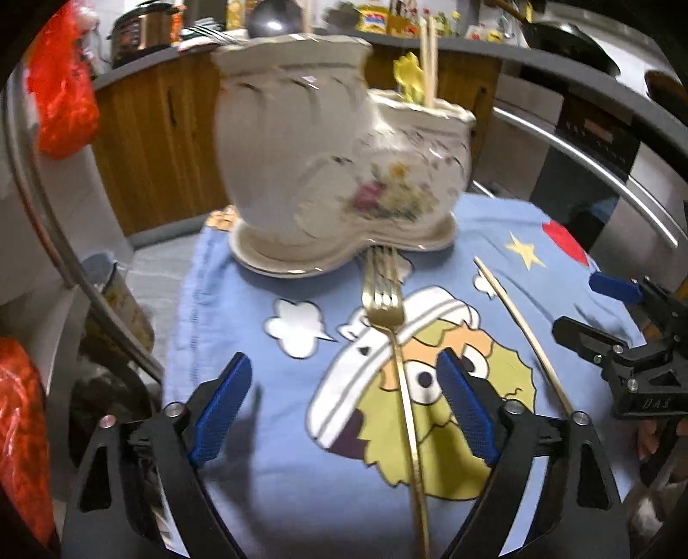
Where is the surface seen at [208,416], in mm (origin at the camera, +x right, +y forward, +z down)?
(-44, 70, 43)

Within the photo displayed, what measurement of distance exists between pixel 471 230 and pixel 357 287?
0.467 feet

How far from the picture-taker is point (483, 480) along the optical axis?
0.319ft

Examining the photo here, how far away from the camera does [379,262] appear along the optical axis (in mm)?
191

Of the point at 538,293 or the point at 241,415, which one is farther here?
the point at 538,293

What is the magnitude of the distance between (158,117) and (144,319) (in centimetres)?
68.0

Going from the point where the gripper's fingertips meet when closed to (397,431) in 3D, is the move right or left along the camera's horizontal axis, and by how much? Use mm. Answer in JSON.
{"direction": "right", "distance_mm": 27}

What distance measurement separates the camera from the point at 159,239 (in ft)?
3.130

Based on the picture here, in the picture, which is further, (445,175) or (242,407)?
(445,175)

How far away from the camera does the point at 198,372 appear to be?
0.125 metres

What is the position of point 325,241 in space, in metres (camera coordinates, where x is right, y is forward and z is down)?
(-0.012, 0.164, -0.026)

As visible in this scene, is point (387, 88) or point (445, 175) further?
point (387, 88)

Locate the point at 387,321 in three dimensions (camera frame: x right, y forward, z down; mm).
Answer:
(27, 167, 24)

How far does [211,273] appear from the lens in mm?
173

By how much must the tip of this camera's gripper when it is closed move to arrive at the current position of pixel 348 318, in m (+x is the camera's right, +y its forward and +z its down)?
(0.002, 0.038, -0.013)

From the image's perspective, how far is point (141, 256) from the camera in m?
0.915

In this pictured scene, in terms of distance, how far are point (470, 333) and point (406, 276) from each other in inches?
2.50

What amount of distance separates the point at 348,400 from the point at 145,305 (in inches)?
37.17

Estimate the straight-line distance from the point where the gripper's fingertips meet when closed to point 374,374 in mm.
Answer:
24

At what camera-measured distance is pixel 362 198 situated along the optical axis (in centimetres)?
15.0

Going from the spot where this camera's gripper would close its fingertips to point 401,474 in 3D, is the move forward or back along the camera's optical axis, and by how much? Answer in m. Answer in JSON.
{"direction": "back", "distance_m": 0.028}

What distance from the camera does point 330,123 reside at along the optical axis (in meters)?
0.105

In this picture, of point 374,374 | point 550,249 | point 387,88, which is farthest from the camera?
point 387,88

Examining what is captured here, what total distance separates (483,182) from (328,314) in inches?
25.71

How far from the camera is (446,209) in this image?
0.564ft

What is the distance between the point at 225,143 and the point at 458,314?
0.180m

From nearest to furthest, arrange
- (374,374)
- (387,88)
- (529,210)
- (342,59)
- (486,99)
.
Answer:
(342,59) → (374,374) → (529,210) → (486,99) → (387,88)
